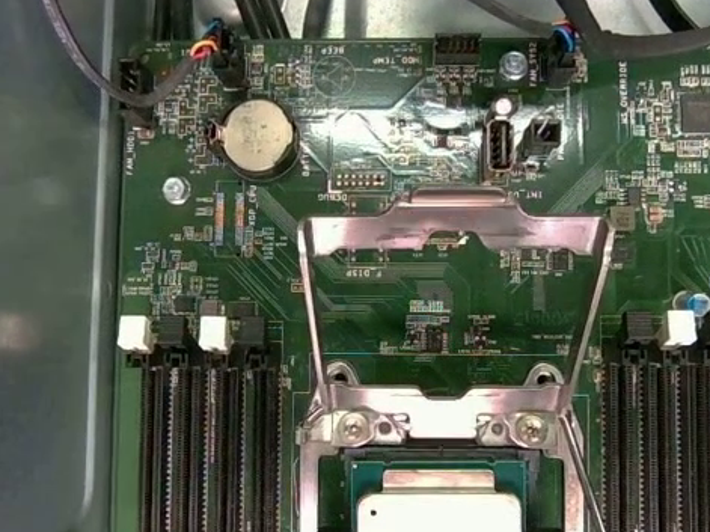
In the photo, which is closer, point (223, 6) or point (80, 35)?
point (80, 35)

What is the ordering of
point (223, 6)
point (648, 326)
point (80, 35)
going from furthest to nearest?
point (223, 6) → point (80, 35) → point (648, 326)

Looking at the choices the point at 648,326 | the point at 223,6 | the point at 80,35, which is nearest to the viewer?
the point at 648,326

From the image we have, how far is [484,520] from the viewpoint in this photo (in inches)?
5.55

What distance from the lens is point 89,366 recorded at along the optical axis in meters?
0.161

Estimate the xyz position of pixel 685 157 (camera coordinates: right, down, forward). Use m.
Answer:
(0.091, -0.030, 0.160)

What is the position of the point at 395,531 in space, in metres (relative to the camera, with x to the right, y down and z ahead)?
(0.010, 0.066, 0.143)

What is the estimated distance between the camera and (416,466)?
5.93 inches

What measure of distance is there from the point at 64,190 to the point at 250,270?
5.0cm

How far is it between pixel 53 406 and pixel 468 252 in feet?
0.365

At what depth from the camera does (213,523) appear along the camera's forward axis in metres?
0.159

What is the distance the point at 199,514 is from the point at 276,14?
14.8 cm

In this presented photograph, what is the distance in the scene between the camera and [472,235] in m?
0.163

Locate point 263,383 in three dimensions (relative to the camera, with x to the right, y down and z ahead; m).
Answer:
(-0.025, 0.032, 0.161)

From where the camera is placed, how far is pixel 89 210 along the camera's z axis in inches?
6.45

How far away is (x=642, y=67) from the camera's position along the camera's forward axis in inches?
6.45

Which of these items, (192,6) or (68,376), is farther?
(192,6)

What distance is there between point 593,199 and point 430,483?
0.289 feet

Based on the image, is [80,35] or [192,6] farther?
[192,6]

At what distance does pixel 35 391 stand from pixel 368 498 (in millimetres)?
82

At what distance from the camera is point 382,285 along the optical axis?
0.164 meters

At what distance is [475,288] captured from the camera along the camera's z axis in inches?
6.36

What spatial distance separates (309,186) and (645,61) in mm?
101
